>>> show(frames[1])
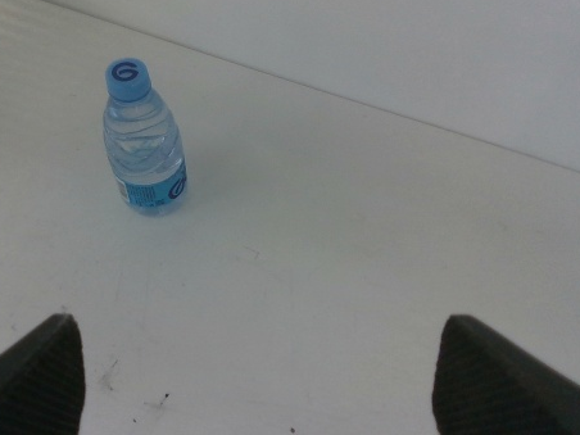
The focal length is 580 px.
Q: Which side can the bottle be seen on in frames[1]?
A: left
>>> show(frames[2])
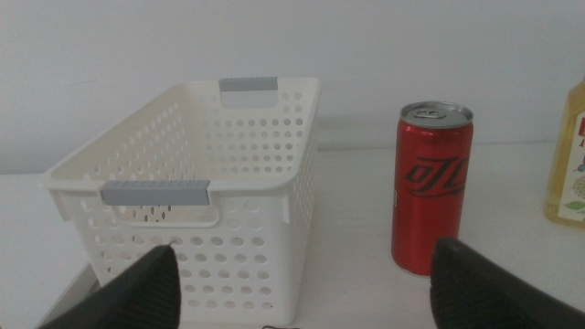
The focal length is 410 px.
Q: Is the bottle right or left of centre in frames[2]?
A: right
